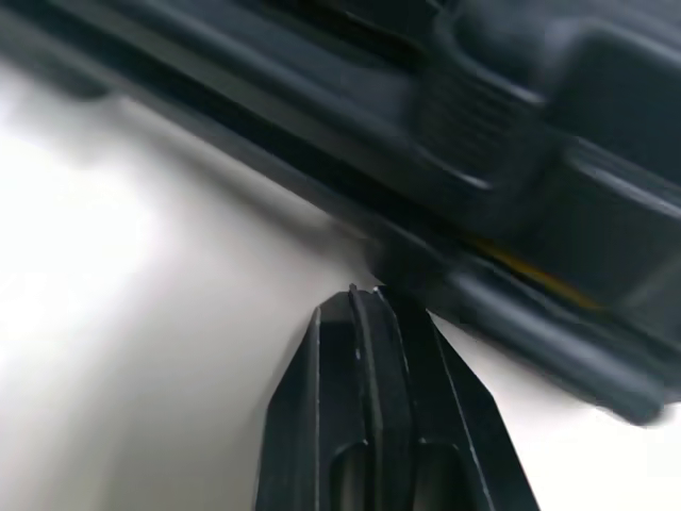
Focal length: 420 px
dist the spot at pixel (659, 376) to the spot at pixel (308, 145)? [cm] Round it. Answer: Roughly 7 cm.
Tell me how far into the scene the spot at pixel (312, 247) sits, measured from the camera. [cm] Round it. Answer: It's 10 cm away.
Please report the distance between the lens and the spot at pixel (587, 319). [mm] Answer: 67 mm from the camera.
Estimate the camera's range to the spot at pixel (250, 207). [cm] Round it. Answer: About 10 cm.
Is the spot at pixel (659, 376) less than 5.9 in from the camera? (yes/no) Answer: Yes.
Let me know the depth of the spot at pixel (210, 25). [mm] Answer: Looks like 65 mm.
